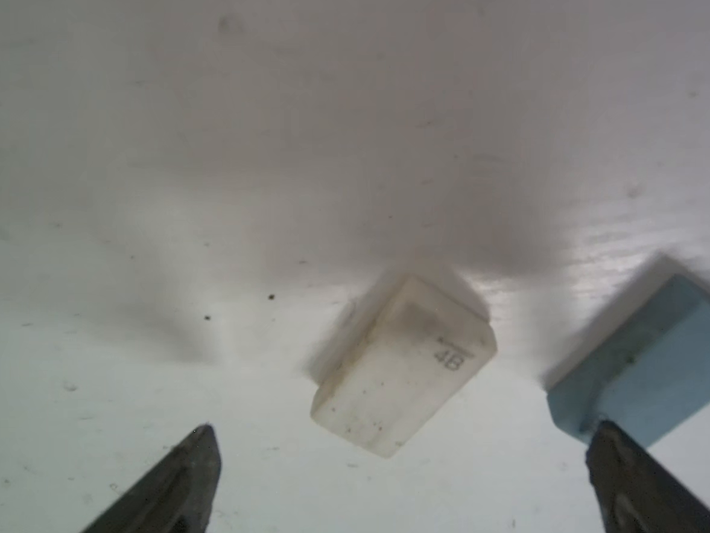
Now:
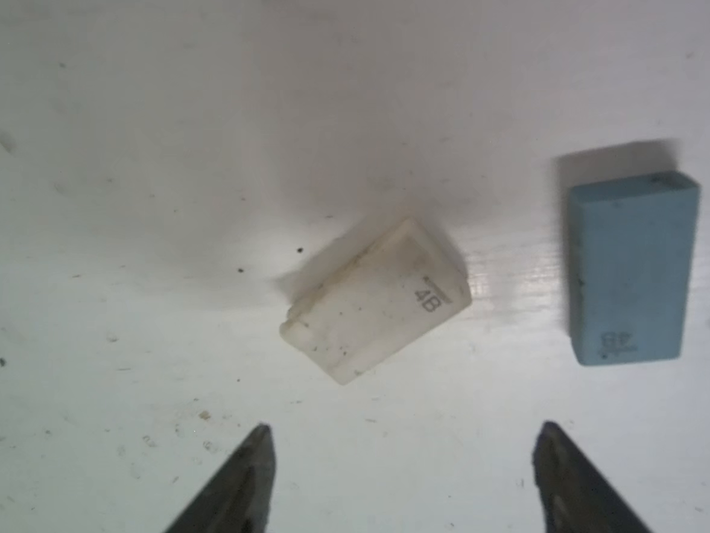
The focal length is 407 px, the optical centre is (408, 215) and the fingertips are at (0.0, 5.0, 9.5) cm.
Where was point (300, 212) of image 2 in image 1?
[281, 266]
